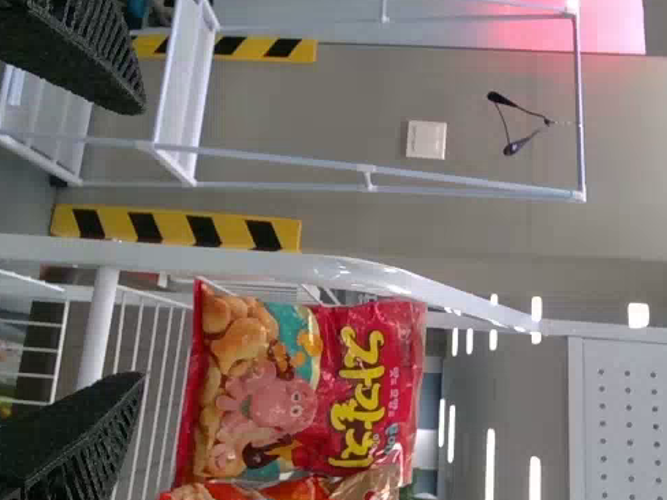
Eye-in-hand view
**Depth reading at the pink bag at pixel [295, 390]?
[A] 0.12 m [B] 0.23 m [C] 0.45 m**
C

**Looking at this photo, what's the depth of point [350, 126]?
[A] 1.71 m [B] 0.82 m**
A

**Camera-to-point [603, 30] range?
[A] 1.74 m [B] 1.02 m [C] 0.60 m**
A

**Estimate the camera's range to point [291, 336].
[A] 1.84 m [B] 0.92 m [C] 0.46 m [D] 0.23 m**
C

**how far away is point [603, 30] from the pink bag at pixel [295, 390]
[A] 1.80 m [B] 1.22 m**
A

